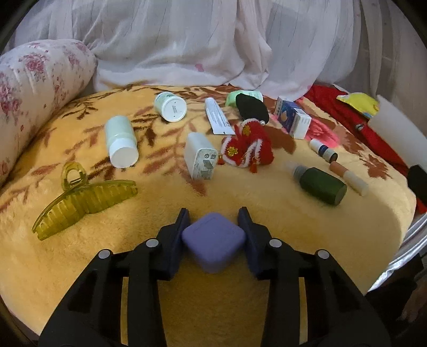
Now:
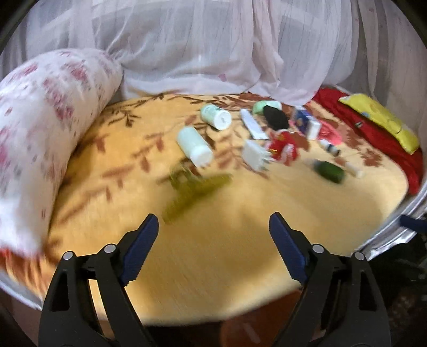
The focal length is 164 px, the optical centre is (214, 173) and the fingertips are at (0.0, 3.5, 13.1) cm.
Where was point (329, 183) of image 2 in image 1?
[316, 205]
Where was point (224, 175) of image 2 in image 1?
[125, 184]
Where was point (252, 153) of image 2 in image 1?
[190, 150]
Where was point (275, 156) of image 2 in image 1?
[234, 158]
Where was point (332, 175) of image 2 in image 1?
[322, 191]
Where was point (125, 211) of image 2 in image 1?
[27, 214]
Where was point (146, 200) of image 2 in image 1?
[44, 205]
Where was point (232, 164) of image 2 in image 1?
[165, 166]
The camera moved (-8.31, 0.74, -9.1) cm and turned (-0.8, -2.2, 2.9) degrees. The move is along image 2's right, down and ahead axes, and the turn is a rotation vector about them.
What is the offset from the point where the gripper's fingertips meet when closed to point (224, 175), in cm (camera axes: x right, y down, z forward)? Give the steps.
In image 1: (125, 184)
Lens distortion: significant, but it mostly cancels in the depth
Corrected for the turn = (125, 184) rotated by (0.8, 2.2, -2.9) degrees = (134, 186)
Disparity in x = 134 − 224 = -90 px
Pixels from centre = 134 − 214 = -80 px
Depth = (focal length × move right − pixels from centre × move ahead) / disparity = (164 × (-8.31) − (-80) × (-9.1)) / (-90) = (-1362.84 − 728) / (-90) = -2090.84 / (-90) = 23.2 cm
Right of the camera = (x − centre x) × depth / focal length = (224 − 214) × 23.2 / 164 = 1.4 cm
Down from the camera = (y − centre y) × depth / focal length = (175 − 173) × 23.2 / 164 = 0.3 cm
From the fingertips = (right, down, depth) − fingertips = (1.4, 0.3, 23.2) − (0.0, 3.5, 13.1) = (1.4, -3.2, 10.1) cm
Would the fingertips close on that exact spot? no
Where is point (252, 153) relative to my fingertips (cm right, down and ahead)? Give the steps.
In image 1: (190, 150)
Lens distortion: small
Corrected for the turn = (190, 150) rotated by (0.8, 2.2, -2.9) degrees = (195, 149)
Disparity in x = 195 − 252 = -57 px
Pixels from centre = 195 − 214 = -19 px
Depth = (focal length × move right − pixels from centre × move ahead) / disparity = (164 × (-8.31) − (-19) × (-9.1)) / (-57) = (-1362.84 − 172.9) / (-57) = -1535.74 / (-57) = 26.9 cm
Right of the camera ≈ 6.3 cm
Down from the camera ≈ -3.4 cm
From the fingertips = (right, down, depth) − fingertips = (6.3, -3.4, 26.9) − (0.0, 3.5, 13.1) = (6.3, -6.9, 13.8) cm
Would the fingertips close on that exact spot? no
